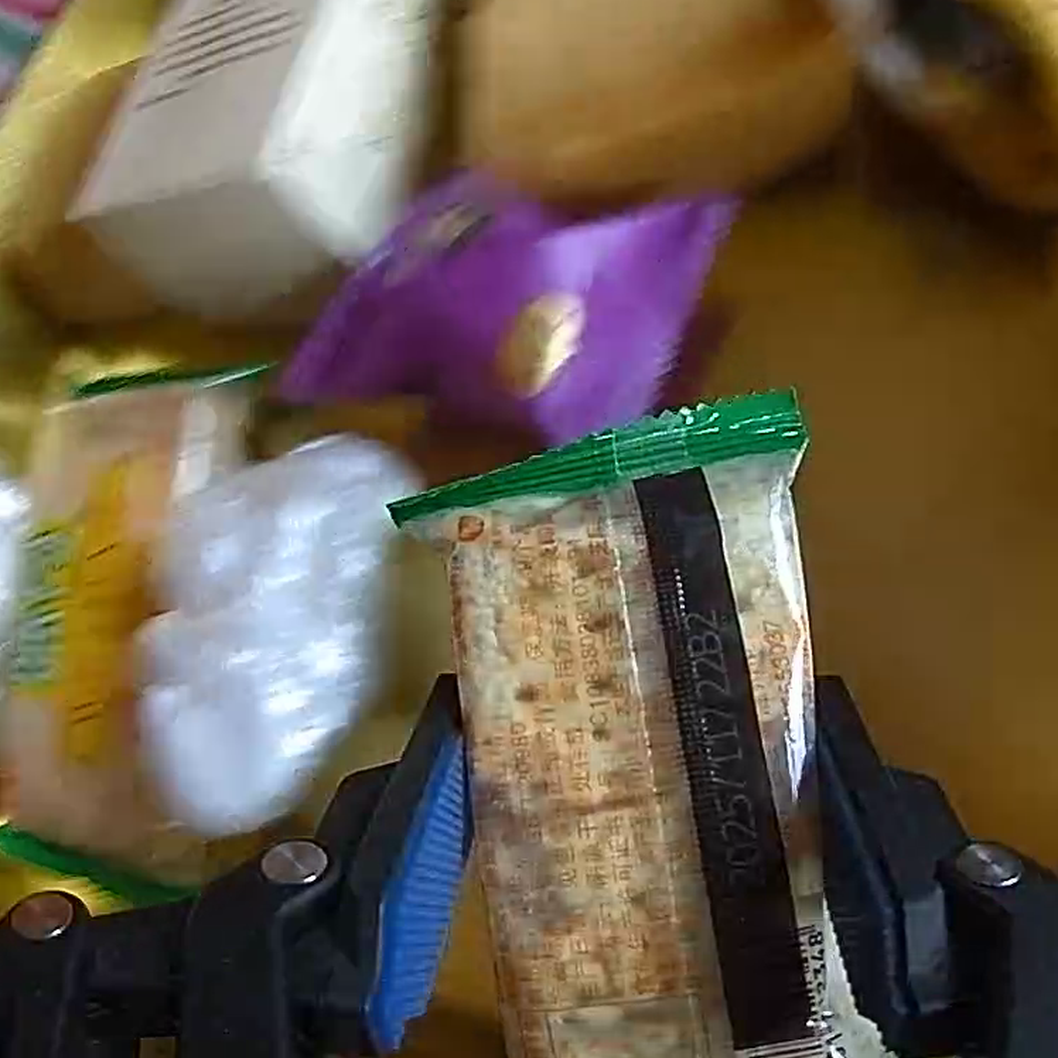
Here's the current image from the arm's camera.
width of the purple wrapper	1.4 in.
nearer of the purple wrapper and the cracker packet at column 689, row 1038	The cracker packet.
